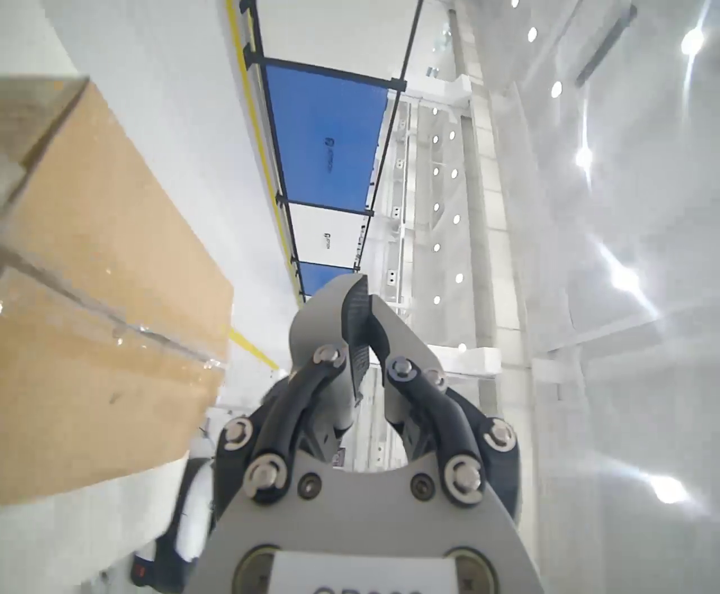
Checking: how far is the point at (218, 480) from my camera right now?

~0.06 m

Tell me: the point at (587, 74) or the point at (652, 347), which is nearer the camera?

the point at (652, 347)

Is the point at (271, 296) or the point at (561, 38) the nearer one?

the point at (271, 296)

